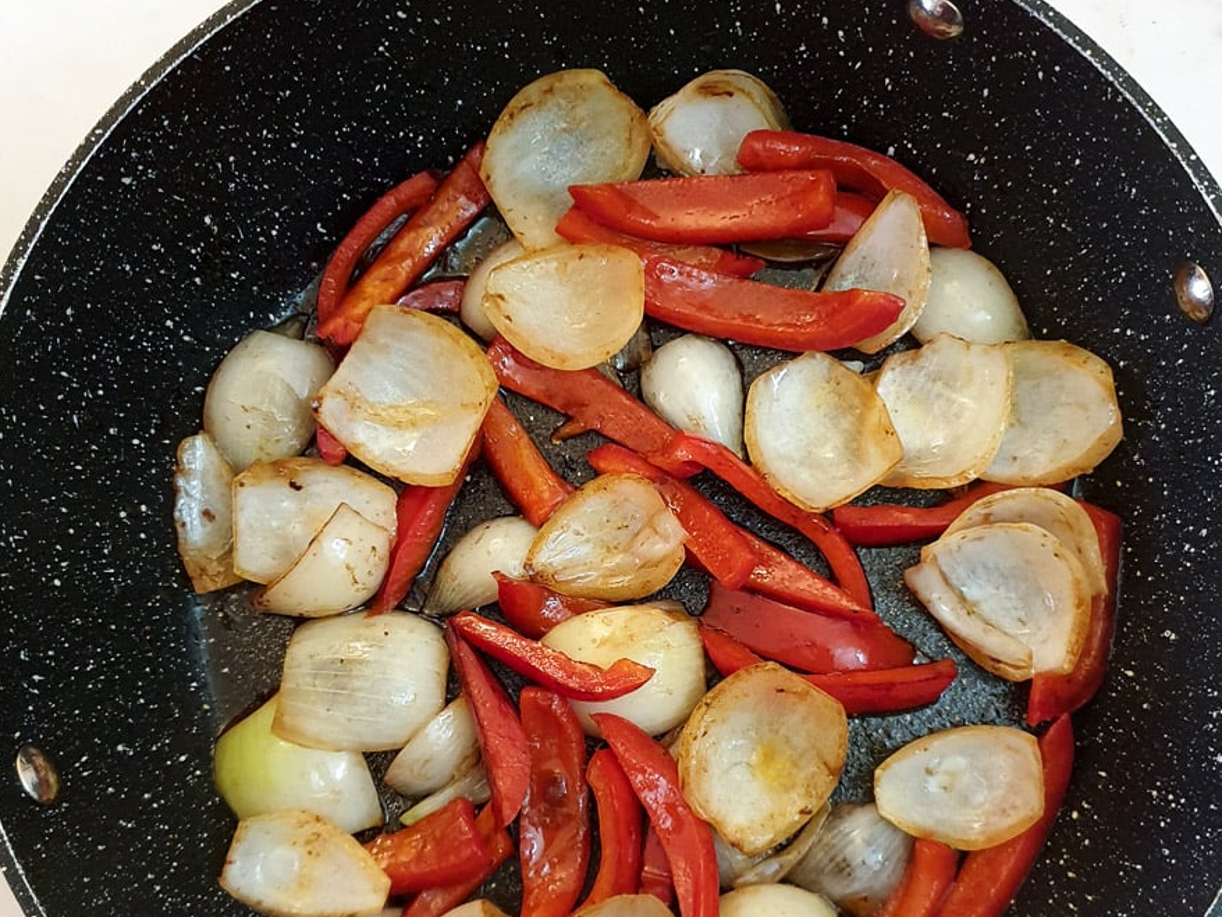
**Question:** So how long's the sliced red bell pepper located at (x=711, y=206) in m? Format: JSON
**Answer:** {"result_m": 0.060}

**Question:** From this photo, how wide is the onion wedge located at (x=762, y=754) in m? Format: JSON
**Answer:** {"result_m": 0.036}

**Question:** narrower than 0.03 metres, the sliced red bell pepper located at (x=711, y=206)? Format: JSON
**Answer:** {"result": true}

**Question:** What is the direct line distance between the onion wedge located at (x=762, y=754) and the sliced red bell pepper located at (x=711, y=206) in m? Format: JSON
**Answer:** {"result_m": 0.128}

